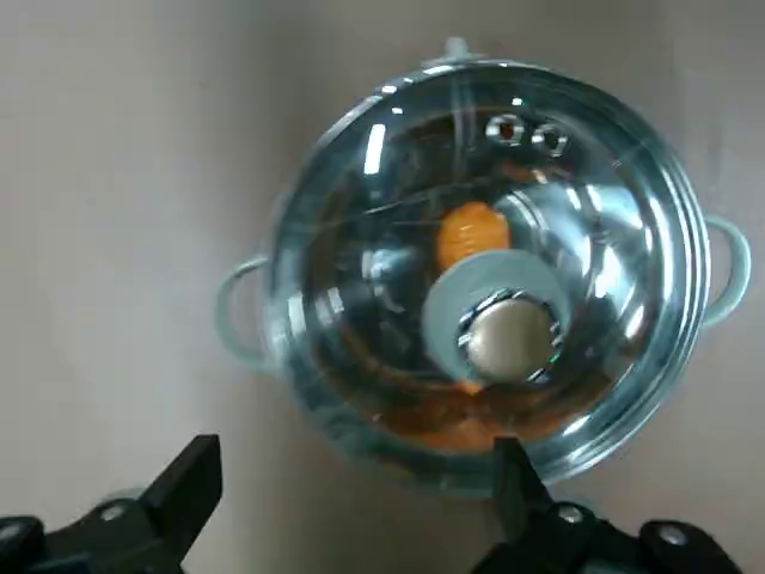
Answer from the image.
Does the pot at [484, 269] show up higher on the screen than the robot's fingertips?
yes
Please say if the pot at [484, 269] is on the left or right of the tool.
right
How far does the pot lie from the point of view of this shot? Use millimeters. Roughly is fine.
208
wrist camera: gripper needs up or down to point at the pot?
up
